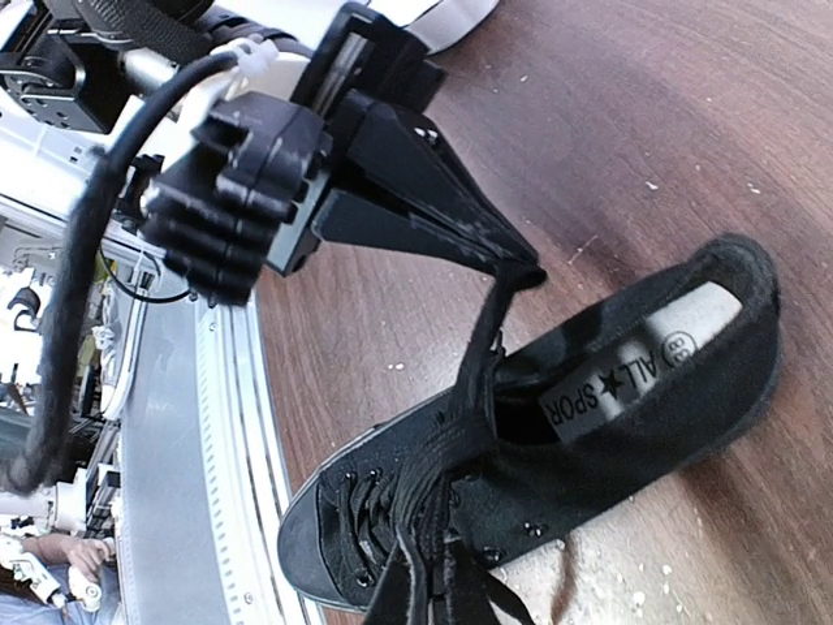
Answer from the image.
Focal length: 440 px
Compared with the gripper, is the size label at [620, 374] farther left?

no

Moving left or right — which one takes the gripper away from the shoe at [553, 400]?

left

